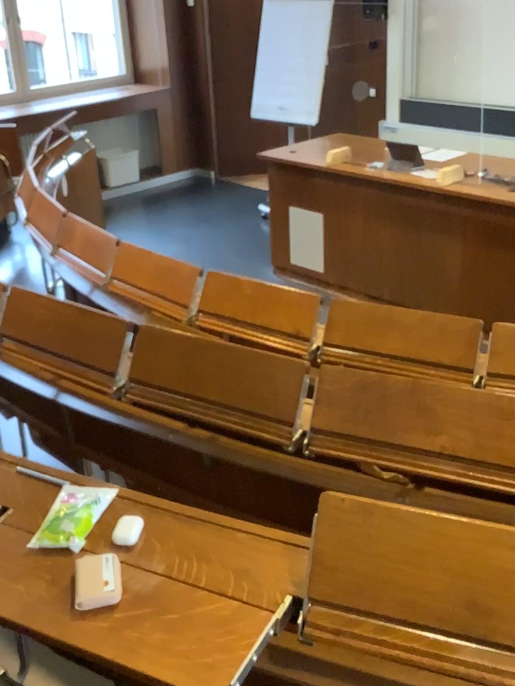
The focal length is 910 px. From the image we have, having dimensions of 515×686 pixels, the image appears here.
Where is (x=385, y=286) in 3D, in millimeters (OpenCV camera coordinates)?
(436, -194, 3116)

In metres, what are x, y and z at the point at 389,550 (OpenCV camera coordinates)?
(0.19, 0.30, 1.34)

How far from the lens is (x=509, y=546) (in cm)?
127

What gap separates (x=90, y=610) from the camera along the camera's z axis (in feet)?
4.67

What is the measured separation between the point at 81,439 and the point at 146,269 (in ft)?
2.87

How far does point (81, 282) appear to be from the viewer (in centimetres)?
428

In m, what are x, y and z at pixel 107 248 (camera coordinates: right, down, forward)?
(-0.66, -0.42, 4.01)

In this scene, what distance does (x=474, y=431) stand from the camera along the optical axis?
6.84 feet

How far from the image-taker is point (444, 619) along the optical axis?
1.31m

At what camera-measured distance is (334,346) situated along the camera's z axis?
311 centimetres

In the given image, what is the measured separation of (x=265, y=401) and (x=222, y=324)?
111 centimetres

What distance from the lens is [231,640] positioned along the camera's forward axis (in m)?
1.35

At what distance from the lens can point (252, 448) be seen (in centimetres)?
245

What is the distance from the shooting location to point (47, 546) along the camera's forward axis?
1.57 metres

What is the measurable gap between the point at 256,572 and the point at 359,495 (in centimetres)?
74
